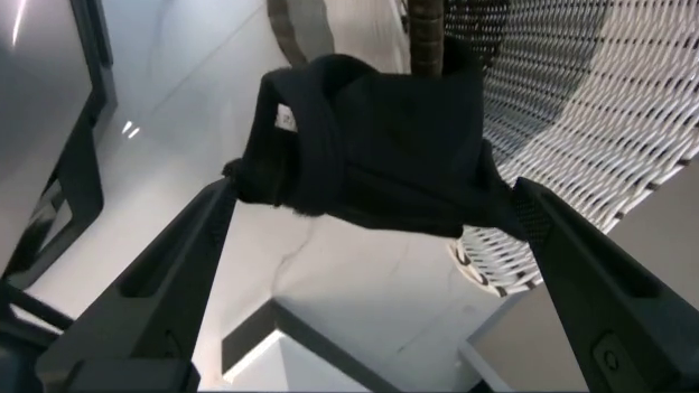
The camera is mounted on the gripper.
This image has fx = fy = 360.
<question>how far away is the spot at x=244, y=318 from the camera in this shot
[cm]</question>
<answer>That's 81 cm.</answer>
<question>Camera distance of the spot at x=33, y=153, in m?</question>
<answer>The depth is 0.36 m.</answer>
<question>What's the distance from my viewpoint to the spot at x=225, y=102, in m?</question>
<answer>Roughly 0.64 m from the viewpoint.</answer>
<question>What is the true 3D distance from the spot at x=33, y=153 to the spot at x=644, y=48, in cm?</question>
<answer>Best guess: 62 cm.</answer>
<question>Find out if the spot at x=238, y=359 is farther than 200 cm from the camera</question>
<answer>Nope.</answer>
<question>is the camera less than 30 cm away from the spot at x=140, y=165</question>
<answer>Nope.</answer>
